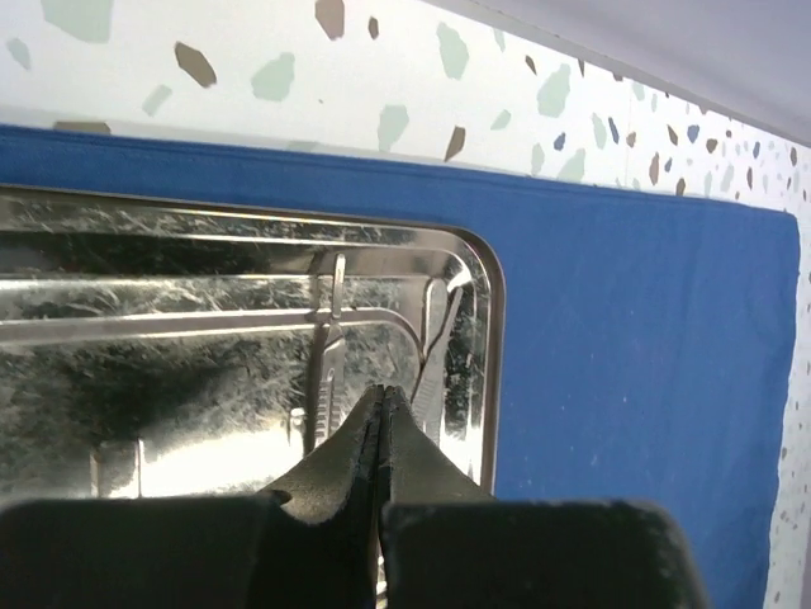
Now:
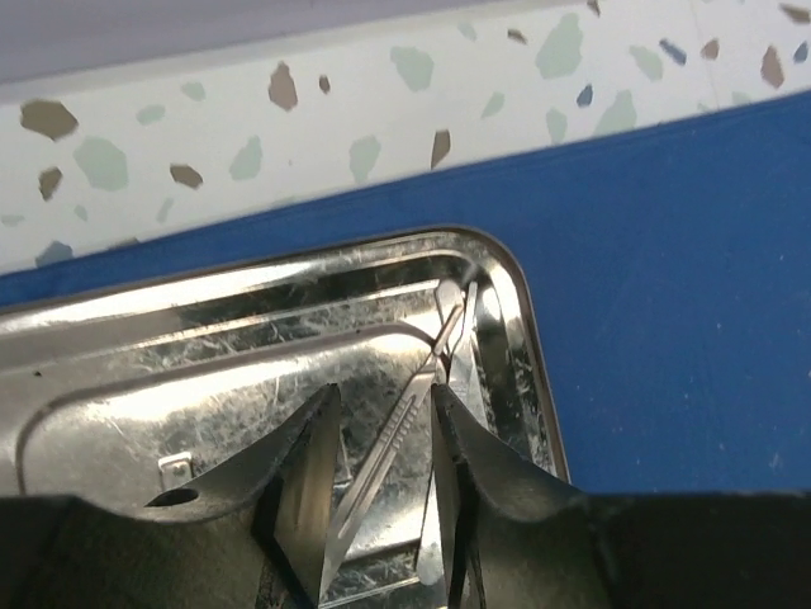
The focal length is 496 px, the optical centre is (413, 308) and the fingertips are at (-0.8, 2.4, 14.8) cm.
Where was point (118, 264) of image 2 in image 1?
[93, 159]
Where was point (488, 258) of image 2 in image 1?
[477, 267]
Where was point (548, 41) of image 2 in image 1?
[548, 81]
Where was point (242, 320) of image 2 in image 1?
[238, 275]
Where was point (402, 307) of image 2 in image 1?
[396, 296]
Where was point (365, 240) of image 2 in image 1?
[389, 221]
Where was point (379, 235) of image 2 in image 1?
[403, 220]
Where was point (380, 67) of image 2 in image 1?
[426, 37]
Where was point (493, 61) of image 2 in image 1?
[510, 79]
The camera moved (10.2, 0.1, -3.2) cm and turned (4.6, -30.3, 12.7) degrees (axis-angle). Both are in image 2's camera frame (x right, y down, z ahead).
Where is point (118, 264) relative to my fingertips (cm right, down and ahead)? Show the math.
Same point in image 1: (93, 159)
Lens distortion: small
Without the rotation = (93, 159) rotated by (-4.6, 30.3, -12.7) degrees = (376, 257)
Disparity in x = 376 - 118 = 258 px
Pixels from centre = 376 - 413 = -37 px
Depth = (focal length · move right - pixels from centre · move ahead) / disparity = (496 · 10.2 - (-37) · (-3.2)) / 258 = (5059.2 - 118.4) / 258 = 4940.8 / 258 = 19.2 cm
Right of the camera = (x - centre x) · depth / focal length = (118 - 413) · 19.2 / 496 = -11.4 cm
Down from the camera = (y - centre y) · depth / focal length = (264 - 308) · 19.2 / 496 = -1.7 cm
Offset = (right, down, depth) - fingertips = (-11.4, -1.7, 19.2) - (-0.8, 2.4, 14.8) = (-10.6, -4.1, 4.4) cm
If I closed now, would that point be between the fingertips? no
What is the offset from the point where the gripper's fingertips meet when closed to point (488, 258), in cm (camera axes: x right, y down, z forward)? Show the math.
Same point in image 1: (477, 267)
Lens distortion: small
Without the rotation = (477, 267) rotated by (-4.6, 30.3, -12.7) degrees = (782, 252)
Disparity in x = 782 - 488 = 294 px
Pixels from centre = 782 - 413 = 369 px
Depth = (focal length · move right - pixels from centre · move ahead) / disparity = (496 · 10.2 - 369 · (-3.2)) / 294 = (5059.2 - (-1180.8)) / 294 = 6240 / 294 = 21.2 cm
Right of the camera = (x - centre x) · depth / focal length = (488 - 413) · 21.2 / 496 = 3.2 cm
Down from the camera = (y - centre y) · depth / focal length = (258 - 308) · 21.2 / 496 = -2.1 cm
Offset = (right, down, depth) - fingertips = (3.2, -2.1, 21.2) - (-0.8, 2.4, 14.8) = (4.0, -4.5, 6.4) cm
If I closed now, would that point be between the fingertips? no
